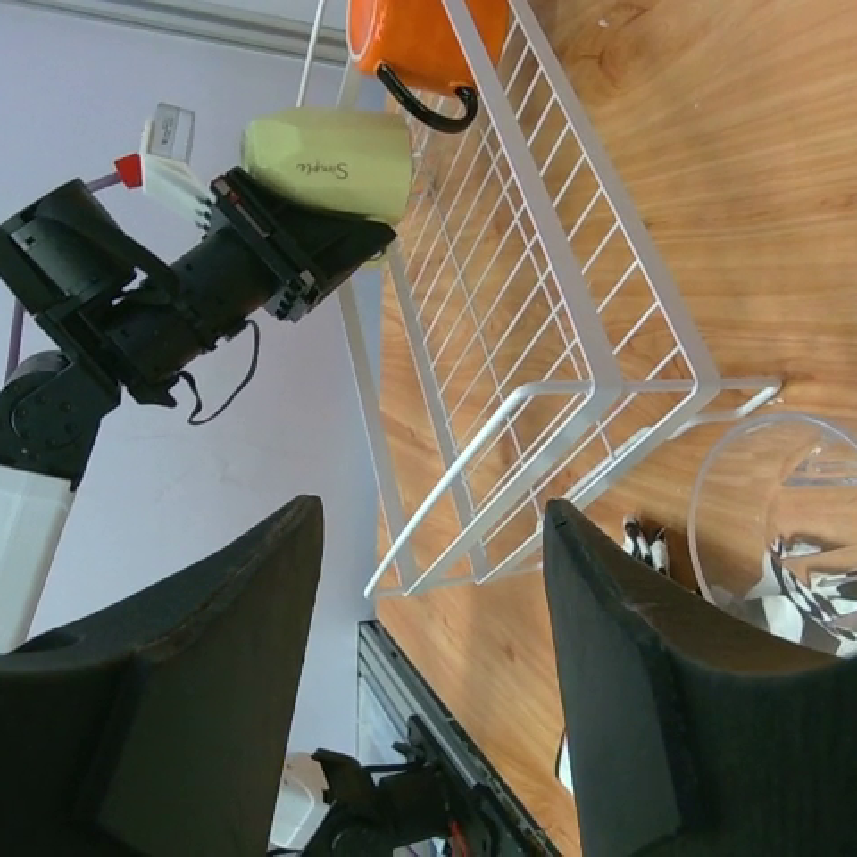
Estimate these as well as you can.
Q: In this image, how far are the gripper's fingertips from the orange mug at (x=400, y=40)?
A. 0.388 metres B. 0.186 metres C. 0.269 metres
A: A
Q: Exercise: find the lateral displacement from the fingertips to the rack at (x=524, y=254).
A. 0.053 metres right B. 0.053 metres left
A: A
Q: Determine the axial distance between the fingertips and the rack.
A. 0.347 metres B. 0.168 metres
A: A
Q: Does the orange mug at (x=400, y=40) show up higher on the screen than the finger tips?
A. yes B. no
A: A
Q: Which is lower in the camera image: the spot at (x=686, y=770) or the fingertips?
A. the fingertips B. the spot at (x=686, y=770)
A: B
